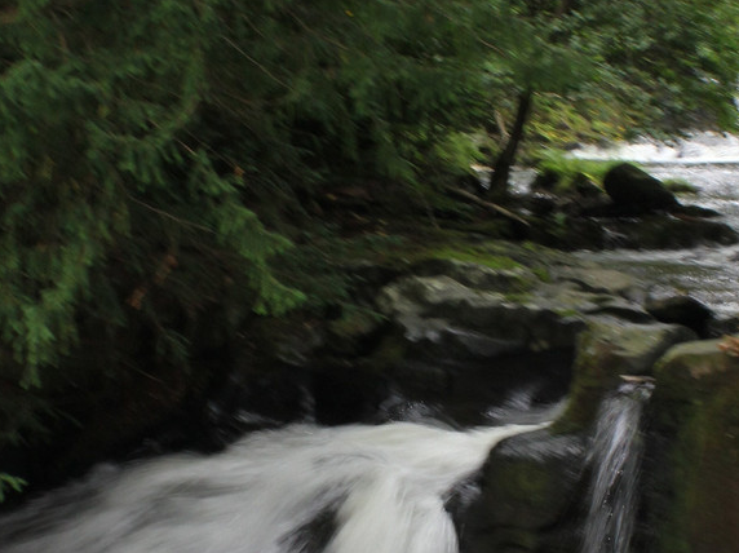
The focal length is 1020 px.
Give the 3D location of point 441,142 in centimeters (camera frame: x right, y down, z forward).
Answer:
(60, -111, 856)

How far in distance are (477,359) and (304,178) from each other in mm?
1579

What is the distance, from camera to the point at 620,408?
4171mm

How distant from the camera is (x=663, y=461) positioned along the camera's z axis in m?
3.82

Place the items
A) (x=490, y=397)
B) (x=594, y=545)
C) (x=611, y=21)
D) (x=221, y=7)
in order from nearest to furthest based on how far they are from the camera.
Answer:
1. (x=594, y=545)
2. (x=221, y=7)
3. (x=490, y=397)
4. (x=611, y=21)

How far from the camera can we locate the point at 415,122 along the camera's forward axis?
7487mm

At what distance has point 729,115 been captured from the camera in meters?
9.53

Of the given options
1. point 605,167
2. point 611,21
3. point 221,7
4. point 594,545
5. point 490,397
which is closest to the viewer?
point 594,545

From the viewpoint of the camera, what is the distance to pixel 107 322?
555 centimetres

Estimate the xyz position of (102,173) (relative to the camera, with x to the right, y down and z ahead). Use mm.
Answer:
(-1152, -440, 4521)

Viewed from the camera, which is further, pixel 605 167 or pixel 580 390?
pixel 605 167

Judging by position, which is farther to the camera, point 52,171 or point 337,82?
point 337,82

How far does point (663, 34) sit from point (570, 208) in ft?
9.10

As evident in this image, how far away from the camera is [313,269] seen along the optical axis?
6.22 m

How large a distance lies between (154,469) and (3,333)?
5.54 ft

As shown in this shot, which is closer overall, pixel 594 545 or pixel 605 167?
pixel 594 545

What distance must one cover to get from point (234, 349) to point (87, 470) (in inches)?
45.5

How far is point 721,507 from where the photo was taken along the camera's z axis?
357cm

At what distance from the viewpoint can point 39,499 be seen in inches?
233

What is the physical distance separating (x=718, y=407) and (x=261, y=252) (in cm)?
209

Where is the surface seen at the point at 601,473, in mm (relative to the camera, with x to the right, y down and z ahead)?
(947, 803, 4073)

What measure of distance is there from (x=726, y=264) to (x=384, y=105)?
4406 mm

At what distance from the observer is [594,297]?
6.74 meters
